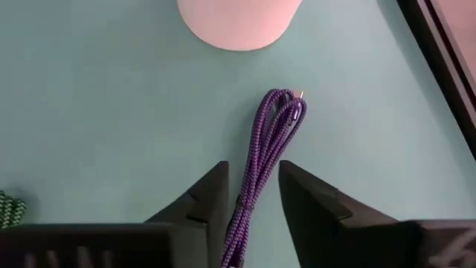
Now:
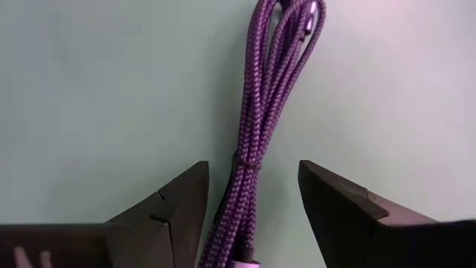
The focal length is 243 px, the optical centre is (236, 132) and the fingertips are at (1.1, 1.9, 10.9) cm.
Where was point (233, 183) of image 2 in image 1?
[235, 217]
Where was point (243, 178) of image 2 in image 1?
[242, 215]
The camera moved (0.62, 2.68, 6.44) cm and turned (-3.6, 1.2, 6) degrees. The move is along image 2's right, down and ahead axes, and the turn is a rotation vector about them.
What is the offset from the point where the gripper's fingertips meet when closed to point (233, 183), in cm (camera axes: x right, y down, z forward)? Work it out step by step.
In image 1: (235, 217)
Lens distortion: small, but there's too little parallax to triangulate reliably
Depth ≈ 9.7 cm
Right of the camera = (x - centre x) · depth / focal length = (233 - 236) · 9.7 / 243 = -0.1 cm
Down from the camera = (y - centre y) · depth / focal length = (183 - 132) · 9.7 / 243 = 2.0 cm
From the fingertips = (right, down, depth) - fingertips = (-0.1, 2.0, 9.7) - (1.1, 1.9, 10.9) = (-1.2, 0.1, -1.2) cm
If I closed now, would that point be between the fingertips? yes
